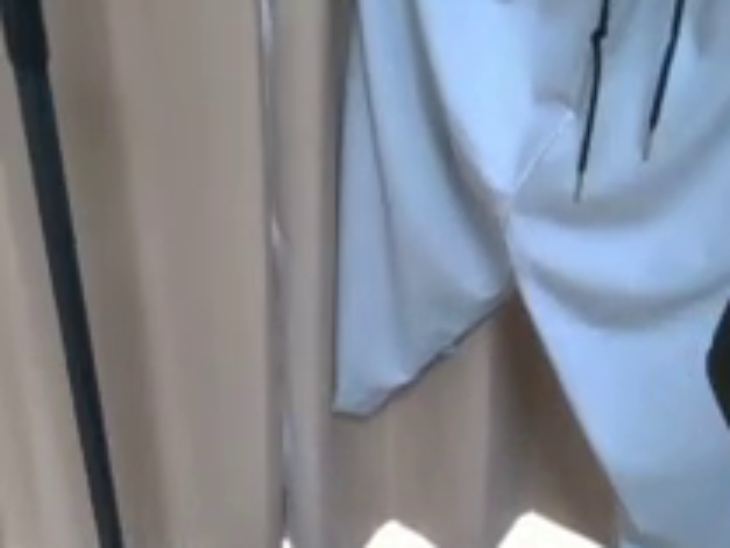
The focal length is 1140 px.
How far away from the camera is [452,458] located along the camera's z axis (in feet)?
4.003

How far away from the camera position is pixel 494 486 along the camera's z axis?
124.5 cm

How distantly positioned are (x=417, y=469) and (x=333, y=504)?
0.320 ft

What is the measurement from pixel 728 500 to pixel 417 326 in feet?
1.067

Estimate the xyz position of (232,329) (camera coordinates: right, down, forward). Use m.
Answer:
(-0.132, 0.052, 1.094)

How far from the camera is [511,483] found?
1.252 metres

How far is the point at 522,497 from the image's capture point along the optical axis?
1270 millimetres

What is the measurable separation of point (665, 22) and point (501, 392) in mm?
505

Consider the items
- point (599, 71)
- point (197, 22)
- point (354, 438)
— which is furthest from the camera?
point (354, 438)

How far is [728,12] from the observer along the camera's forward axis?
2.320 ft

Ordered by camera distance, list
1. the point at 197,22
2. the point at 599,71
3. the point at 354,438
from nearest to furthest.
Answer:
the point at 599,71 < the point at 197,22 < the point at 354,438

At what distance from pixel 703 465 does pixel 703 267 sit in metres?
0.153

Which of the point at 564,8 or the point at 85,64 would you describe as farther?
the point at 85,64

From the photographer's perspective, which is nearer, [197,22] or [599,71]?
[599,71]

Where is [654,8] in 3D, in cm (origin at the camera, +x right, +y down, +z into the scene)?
(16.8, -15.9, 73.4)

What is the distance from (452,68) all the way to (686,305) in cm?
24.0

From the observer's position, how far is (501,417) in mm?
1183

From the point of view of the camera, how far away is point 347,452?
47.62 inches

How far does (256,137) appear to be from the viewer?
96.3 centimetres

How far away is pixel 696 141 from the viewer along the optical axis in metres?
0.750

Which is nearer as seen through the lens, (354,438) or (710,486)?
(710,486)

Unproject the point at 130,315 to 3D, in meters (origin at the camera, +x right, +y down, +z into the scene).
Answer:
(-0.236, 0.039, 1.121)

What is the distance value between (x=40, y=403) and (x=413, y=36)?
1.701 ft
